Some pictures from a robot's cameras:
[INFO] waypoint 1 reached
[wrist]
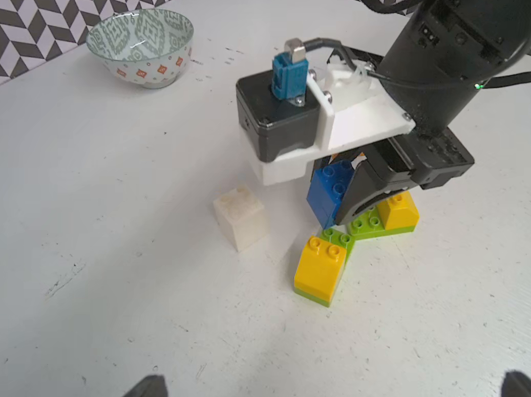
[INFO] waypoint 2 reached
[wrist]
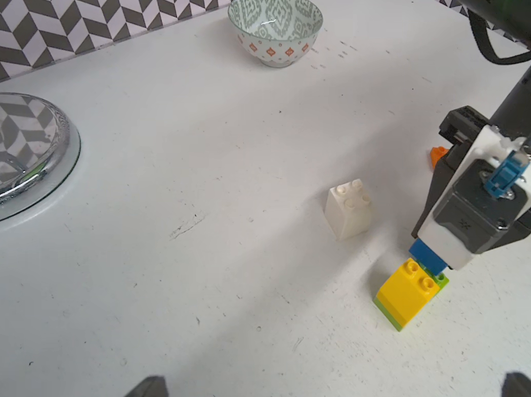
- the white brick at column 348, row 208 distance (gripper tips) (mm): 197
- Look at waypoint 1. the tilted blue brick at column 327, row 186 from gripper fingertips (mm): 179
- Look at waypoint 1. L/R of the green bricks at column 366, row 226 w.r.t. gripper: right
